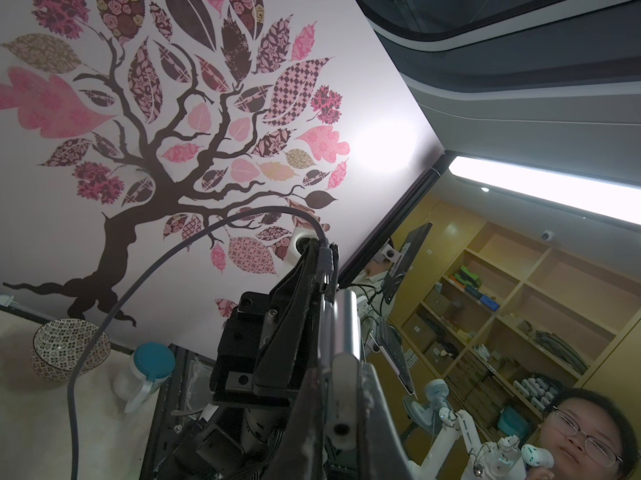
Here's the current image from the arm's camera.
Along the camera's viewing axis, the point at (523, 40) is 72 inches out.
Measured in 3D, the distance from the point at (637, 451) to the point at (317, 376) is 43 inches.
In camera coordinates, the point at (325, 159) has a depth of 28 inches.
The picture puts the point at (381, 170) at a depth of 31 inches.
